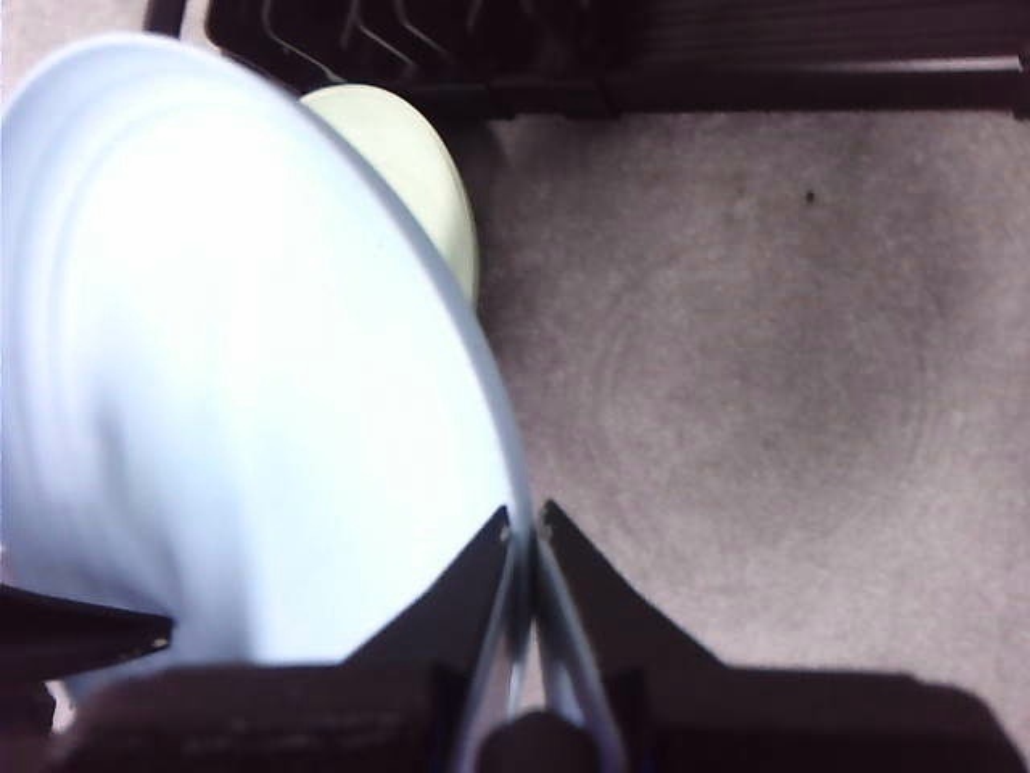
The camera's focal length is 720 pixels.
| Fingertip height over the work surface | 0.14 meters |
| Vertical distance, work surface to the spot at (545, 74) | 0.03 meters |
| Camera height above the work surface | 0.25 meters |
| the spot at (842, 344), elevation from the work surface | 0.00 meters |
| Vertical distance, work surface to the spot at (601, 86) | 0.02 meters |
